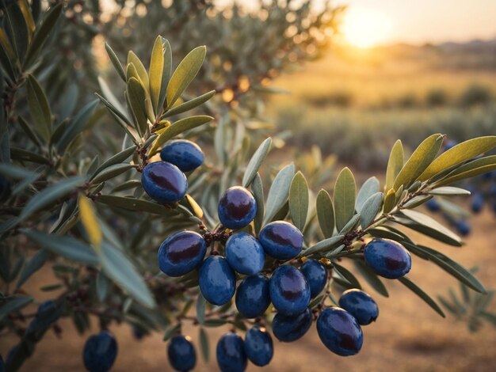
[INFO] the narrow leaf seen at [344, 198] length: 0.03 metres
[INFO] the cluster of olives seen at [272, 289] long side: 0.10 metres
[INFO] Distance (the silvery-green leaf seen at [64, 246], the narrow leaf seen at [344, 198]): 0.13 metres
[INFO] the blue olive seen at [217, 280] → the green leaf seen at [135, 204] length: 0.05 metres
